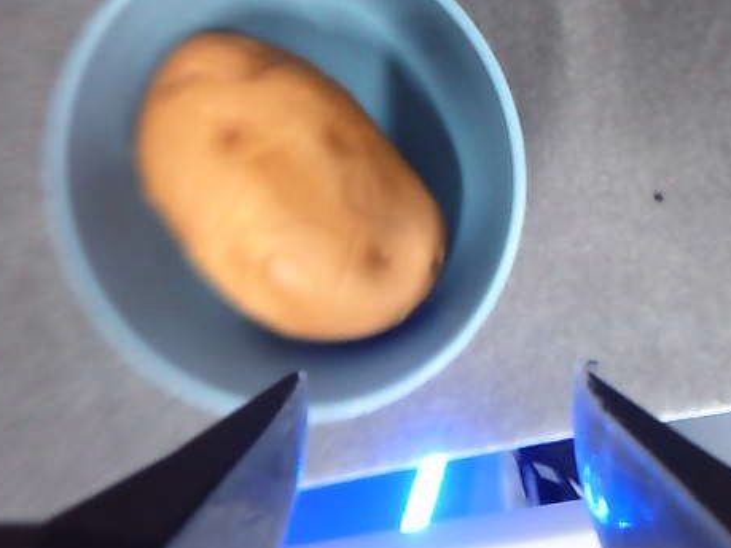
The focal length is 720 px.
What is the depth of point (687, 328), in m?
0.232
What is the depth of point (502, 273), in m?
0.178
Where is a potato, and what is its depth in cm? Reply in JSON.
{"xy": [290, 209], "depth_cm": 17.6}
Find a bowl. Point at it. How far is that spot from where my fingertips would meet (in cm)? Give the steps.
Where the fingertips would meet: pixel (448, 389), depth ≈ 13.4 cm
Bowl: pixel (416, 86), depth ≈ 21.9 cm
Forward = object depth - fingertip depth = 21.9 - 13.4 = 8.5 cm
Right of the fingertips ≈ -1.0 cm
Down from the fingertips ≈ -7.6 cm
Distance = √(forward² + right² + down²) = √(8.5² + (-1.0)² + (-7.6)²) = 11.4 cm
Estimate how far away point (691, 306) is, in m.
0.231
